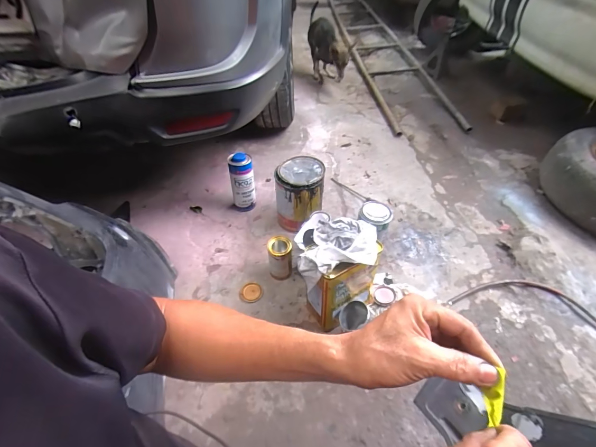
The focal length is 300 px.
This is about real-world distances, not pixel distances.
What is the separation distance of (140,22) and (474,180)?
4.204 feet

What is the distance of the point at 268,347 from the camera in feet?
1.013

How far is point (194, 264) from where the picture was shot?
3.271 feet

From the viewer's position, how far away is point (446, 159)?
54.55 inches

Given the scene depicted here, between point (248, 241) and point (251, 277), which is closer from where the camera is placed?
point (251, 277)

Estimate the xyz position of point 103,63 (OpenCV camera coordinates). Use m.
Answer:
(-0.453, -0.375, 0.710)

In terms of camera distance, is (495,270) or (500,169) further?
(500,169)

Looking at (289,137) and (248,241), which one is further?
(289,137)

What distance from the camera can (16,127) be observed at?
72.9 cm

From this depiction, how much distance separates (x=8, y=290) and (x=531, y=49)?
1.937 meters

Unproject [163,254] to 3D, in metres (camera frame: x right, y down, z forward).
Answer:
(-0.406, 0.093, 0.915)

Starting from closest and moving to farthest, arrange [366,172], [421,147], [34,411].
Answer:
[34,411], [366,172], [421,147]

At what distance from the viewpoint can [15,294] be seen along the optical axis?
176mm

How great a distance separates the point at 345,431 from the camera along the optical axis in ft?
2.214

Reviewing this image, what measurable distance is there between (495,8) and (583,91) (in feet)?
2.282

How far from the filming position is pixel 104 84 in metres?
0.736

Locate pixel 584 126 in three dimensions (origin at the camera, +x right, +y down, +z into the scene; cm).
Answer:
(116.9, -39.8, 124.1)

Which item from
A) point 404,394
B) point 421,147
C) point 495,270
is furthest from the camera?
point 421,147

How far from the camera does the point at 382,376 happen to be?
0.259 meters

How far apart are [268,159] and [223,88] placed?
0.601m

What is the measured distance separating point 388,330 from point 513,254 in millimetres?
933

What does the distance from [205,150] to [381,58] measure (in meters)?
1.522

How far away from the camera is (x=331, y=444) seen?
66.2cm
